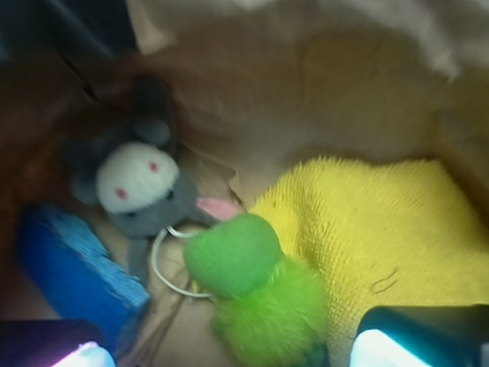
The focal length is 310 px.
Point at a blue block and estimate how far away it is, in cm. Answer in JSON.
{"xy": [79, 267], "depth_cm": 12.6}
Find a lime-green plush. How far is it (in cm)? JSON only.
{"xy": [260, 291], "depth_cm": 11.4}
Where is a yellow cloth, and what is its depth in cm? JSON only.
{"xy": [403, 244], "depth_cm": 12.0}
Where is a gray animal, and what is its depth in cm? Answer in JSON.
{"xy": [137, 183], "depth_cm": 11.6}
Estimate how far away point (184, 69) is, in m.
0.136
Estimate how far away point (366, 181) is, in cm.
13.6
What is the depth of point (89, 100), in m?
0.147
